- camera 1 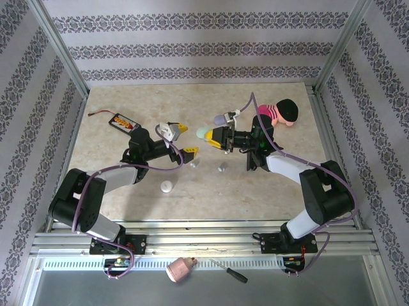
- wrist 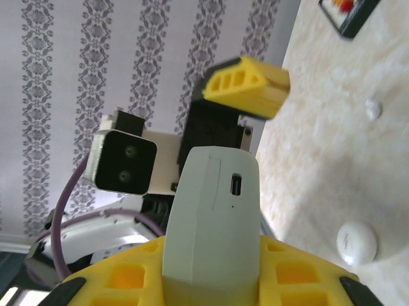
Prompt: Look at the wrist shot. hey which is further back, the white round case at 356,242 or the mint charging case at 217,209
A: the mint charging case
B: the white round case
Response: B: the white round case

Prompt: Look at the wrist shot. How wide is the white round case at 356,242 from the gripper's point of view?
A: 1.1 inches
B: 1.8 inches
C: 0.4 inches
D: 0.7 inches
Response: B: 1.8 inches

